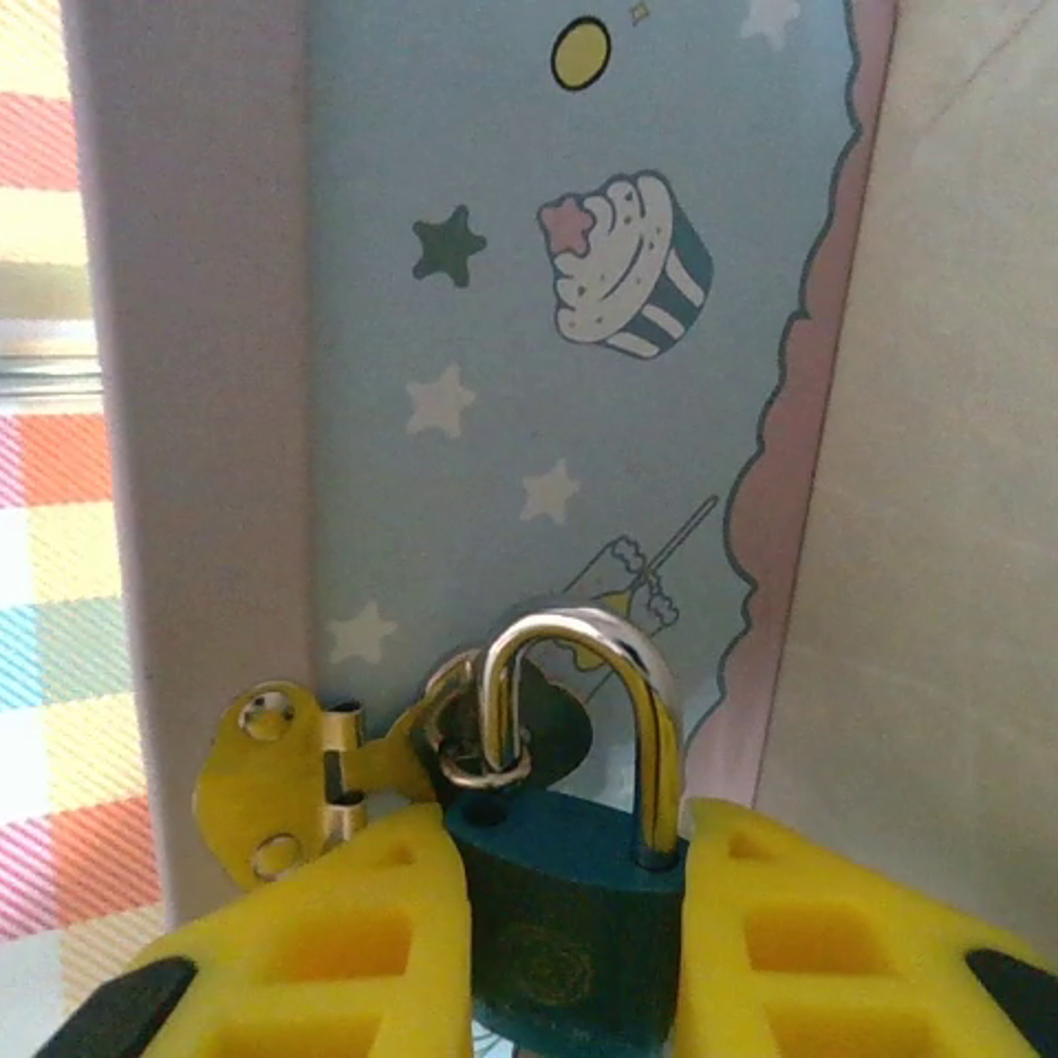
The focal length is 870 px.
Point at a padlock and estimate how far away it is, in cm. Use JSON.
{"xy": [574, 880], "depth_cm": 7.8}
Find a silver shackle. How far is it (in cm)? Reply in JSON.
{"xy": [602, 633], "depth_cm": 8.0}
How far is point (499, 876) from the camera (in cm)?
8.1
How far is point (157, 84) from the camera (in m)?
0.06
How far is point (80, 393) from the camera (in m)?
0.78
